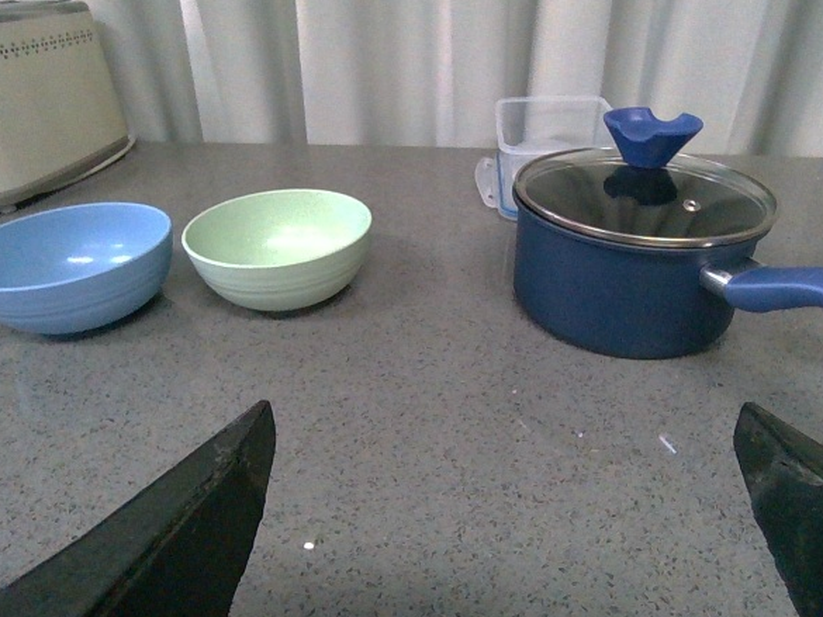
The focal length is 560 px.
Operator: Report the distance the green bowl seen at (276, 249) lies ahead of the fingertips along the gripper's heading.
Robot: Looks like 13.5 in.
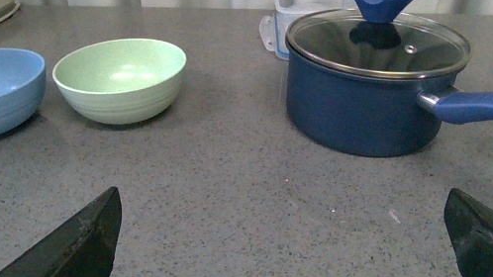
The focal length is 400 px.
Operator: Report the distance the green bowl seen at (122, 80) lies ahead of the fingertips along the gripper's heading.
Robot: Looks like 13.5 in.
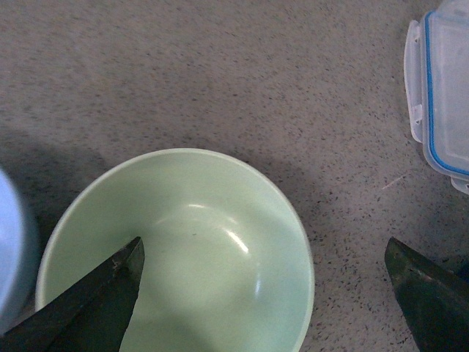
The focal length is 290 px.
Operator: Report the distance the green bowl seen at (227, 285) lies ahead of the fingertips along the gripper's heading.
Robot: Looks like 2.0 in.
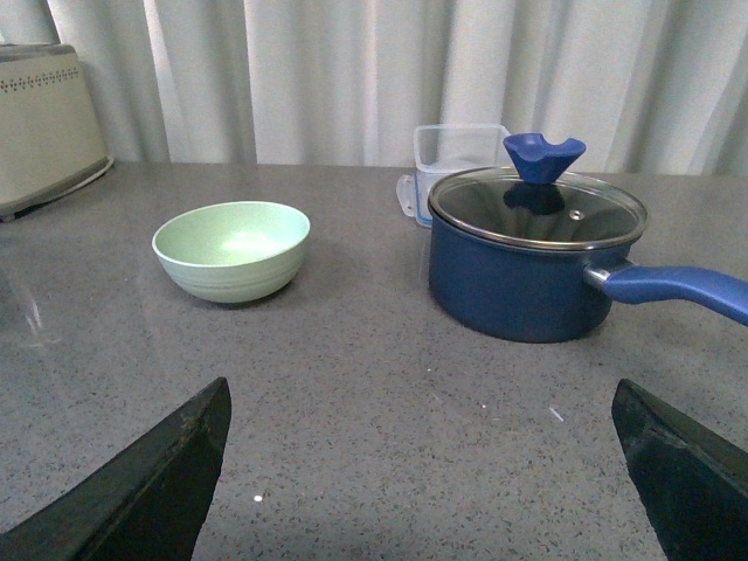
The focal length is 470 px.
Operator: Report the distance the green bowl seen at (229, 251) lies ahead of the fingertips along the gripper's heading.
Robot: Looks like 13.4 in.
